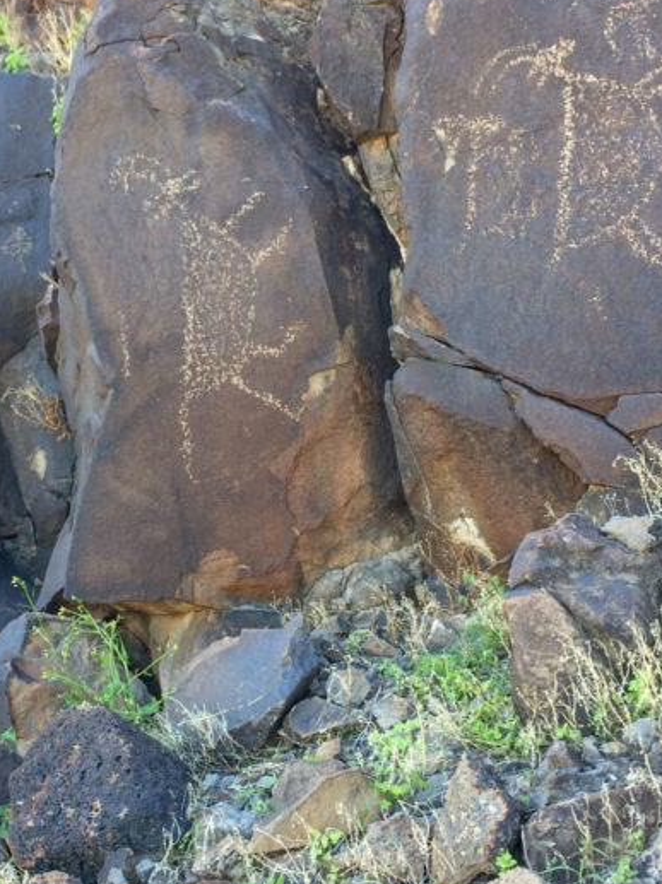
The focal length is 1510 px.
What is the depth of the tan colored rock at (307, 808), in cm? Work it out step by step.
Endpoints: (250, 839), (382, 800)
Real size: about 33.6 cm
Apparent size = sqrt((382 - 250)^2 + (839 - 800)^2) = 138 px
Distance = focal length * real size / apparent size = 1510 * 33.6 / 138 = 367.7 cm
